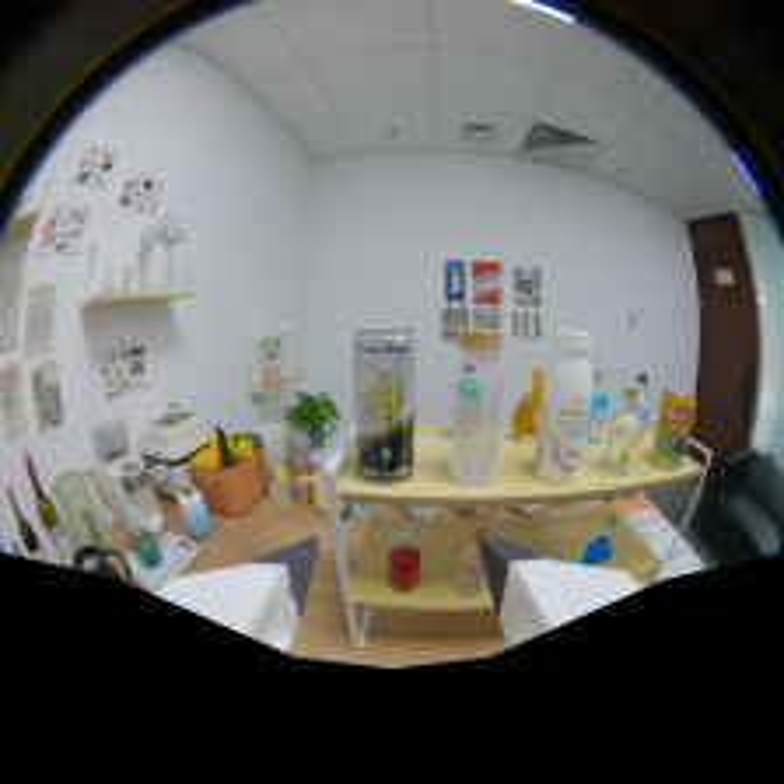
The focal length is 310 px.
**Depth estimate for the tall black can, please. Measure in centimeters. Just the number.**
25.9

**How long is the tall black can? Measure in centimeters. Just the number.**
13.2

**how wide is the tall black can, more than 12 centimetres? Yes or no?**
No

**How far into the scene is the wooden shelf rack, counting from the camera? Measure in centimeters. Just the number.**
26.7

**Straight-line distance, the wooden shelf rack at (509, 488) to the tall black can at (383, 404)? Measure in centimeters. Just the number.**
14.4

